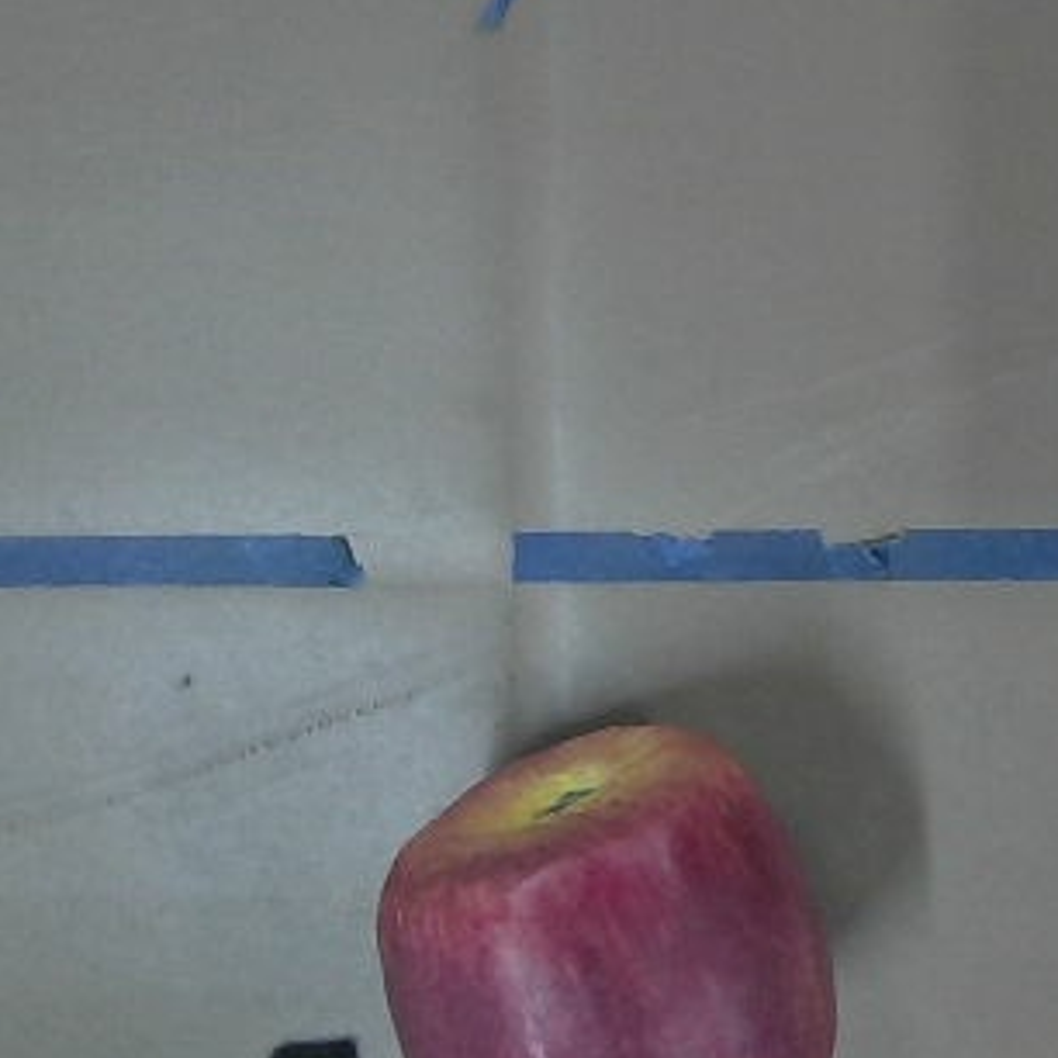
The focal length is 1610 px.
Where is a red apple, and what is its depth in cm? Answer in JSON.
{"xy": [603, 956], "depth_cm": 25.5}
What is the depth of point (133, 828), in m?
0.319
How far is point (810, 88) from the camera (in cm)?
29.5
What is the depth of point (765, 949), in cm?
26.4
